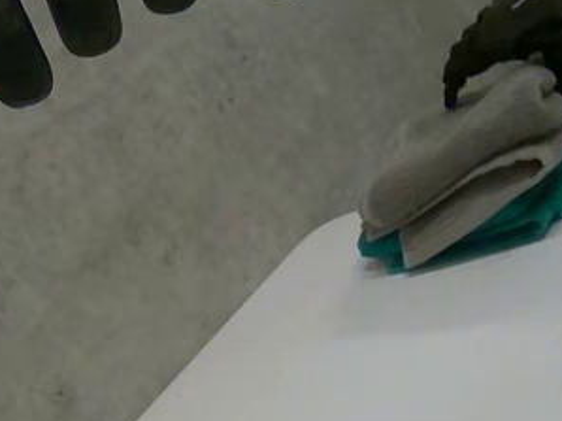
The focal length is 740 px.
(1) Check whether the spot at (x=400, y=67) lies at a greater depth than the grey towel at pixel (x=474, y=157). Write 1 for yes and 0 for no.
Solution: 1
